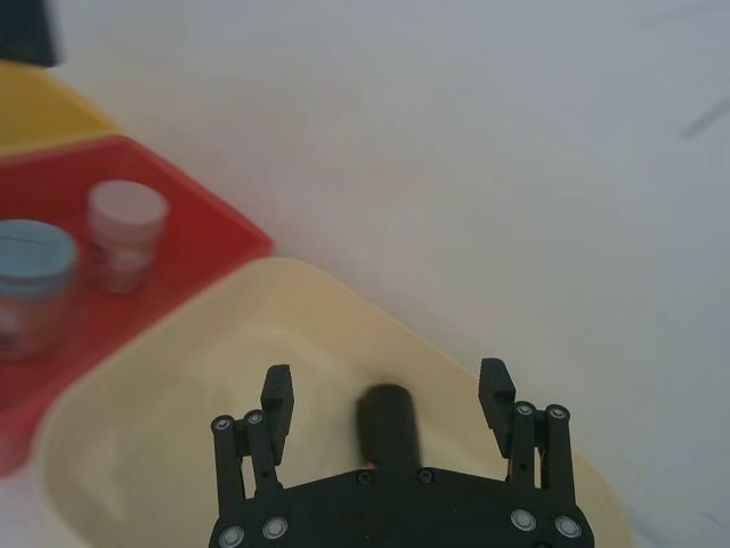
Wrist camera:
Q: Which of the spot at pixel (51, 89) and the spot at pixel (667, 175) is the camera farther from?
A: That's the spot at pixel (51, 89).
Q: How far would I have to move to get from the spot at pixel (356, 324) to the spot at pixel (444, 216) in a straight line?
A: I get 5 inches.
Q: Which is nearer to the camera, would you say: the spot at pixel (614, 426) or the spot at pixel (21, 469)?
A: That's the spot at pixel (21, 469).
Q: Range to the spot at pixel (356, 324)?
A: Looks like 15 inches.
Q: Depth estimate for the spot at pixel (607, 303), please.
A: Depth: 14 inches.
Q: How far is the spot at pixel (444, 216) from where the picture was taken?
A: 15 inches, roughly.
